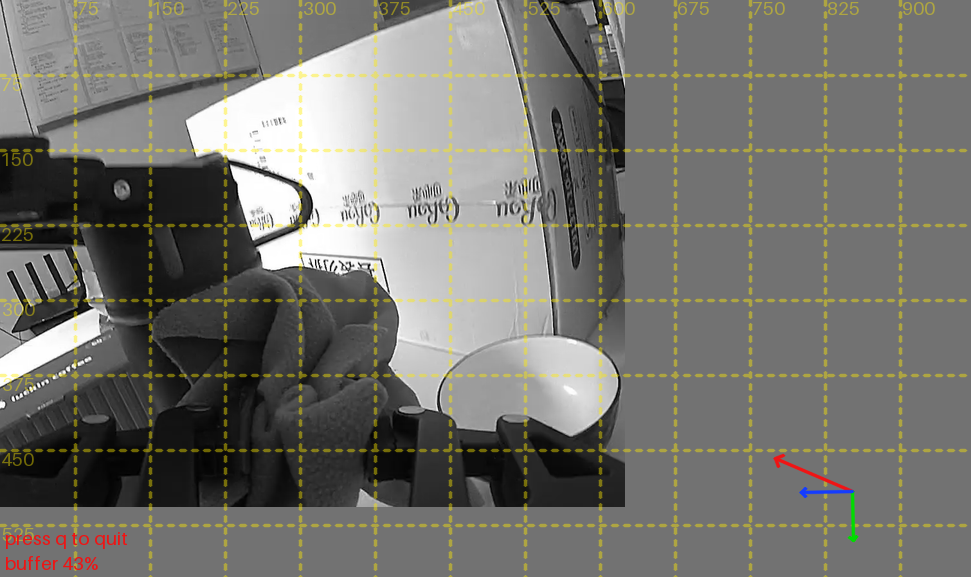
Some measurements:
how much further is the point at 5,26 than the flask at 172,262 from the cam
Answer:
About 131.8 cm
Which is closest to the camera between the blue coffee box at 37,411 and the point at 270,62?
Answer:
The blue coffee box at 37,411
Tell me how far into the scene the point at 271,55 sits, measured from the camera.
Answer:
About 233.2 cm
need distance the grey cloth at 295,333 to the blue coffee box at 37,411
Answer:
About 28.0 cm
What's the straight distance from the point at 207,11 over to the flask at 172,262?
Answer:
About 230.5 cm
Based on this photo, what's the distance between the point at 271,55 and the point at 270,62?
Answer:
About 4.2 cm
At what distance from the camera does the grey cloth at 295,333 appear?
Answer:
About 11.4 cm
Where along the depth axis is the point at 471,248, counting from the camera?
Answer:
About 34.2 cm
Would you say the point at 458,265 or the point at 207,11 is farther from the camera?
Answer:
The point at 207,11
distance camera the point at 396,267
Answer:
About 41.6 cm
